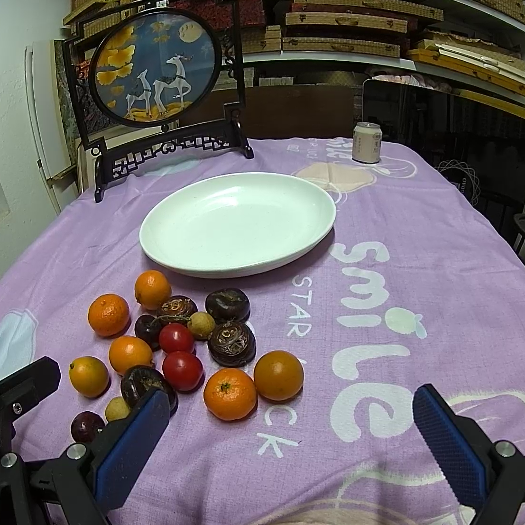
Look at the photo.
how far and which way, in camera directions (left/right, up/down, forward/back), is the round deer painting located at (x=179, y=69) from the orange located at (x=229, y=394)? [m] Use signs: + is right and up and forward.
-0.213, 0.591, 0.268
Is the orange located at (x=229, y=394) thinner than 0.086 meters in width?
Yes
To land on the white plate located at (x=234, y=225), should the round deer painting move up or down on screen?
down
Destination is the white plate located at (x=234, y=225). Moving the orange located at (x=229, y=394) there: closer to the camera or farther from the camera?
farther
